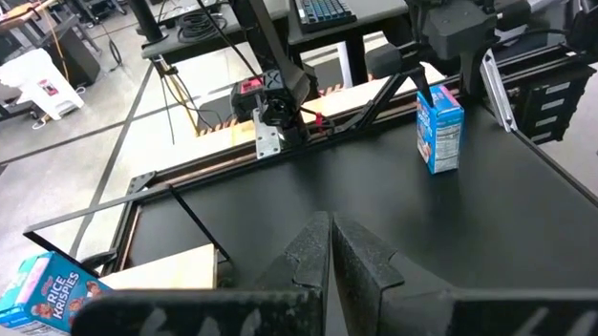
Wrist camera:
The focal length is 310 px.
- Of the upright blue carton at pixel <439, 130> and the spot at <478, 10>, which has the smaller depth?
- the spot at <478, 10>
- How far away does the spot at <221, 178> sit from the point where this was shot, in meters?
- around 0.634 meters
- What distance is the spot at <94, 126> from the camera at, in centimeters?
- around 283.9 centimeters
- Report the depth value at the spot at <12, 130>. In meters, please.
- around 3.243 meters
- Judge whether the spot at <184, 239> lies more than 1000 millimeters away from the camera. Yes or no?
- no
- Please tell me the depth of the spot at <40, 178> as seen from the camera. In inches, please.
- around 96.0 inches
